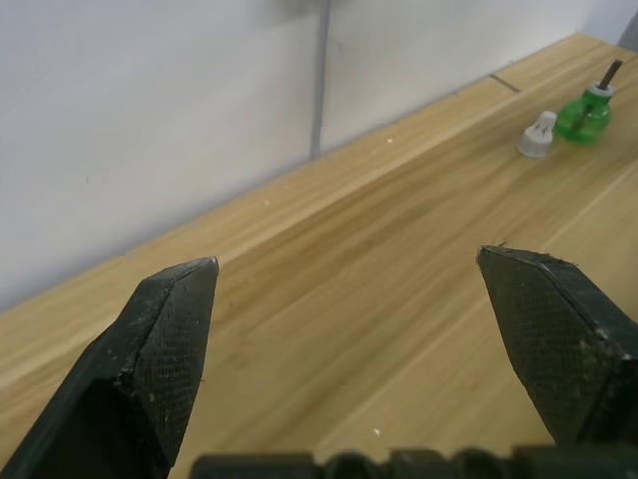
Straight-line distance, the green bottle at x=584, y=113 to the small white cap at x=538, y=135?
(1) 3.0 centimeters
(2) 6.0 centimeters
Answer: 2
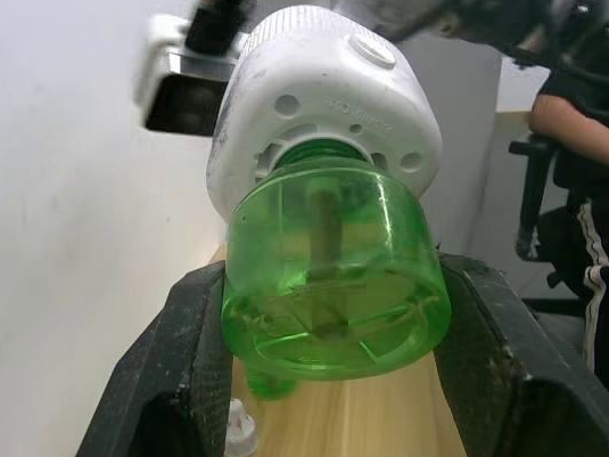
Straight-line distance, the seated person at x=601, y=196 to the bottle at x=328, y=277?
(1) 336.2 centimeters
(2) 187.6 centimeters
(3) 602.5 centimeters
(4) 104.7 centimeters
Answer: 4
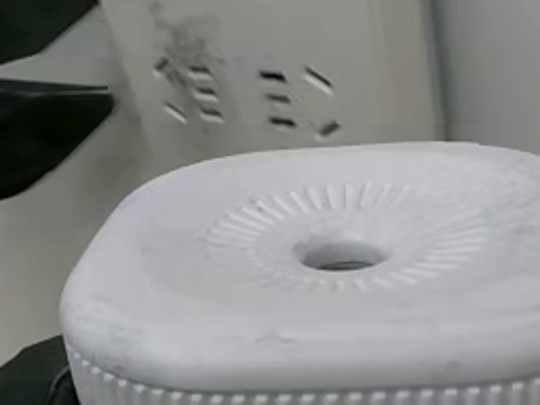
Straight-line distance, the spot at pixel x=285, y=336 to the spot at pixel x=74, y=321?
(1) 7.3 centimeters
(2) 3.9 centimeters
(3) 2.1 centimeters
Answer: 3
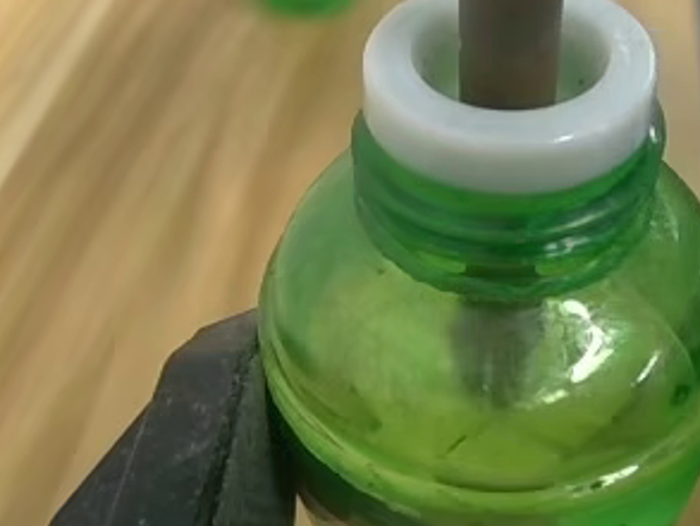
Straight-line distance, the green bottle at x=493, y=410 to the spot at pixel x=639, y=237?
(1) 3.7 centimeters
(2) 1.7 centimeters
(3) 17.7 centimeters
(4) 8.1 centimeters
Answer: 2
